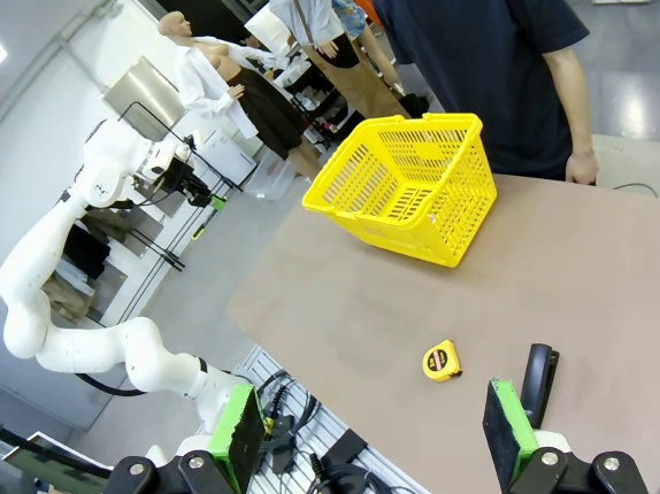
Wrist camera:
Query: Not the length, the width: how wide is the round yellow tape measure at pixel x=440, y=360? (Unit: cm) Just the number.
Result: 5.9
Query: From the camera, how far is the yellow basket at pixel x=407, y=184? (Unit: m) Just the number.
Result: 0.997
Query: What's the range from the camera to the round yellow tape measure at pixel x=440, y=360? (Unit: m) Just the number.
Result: 0.665
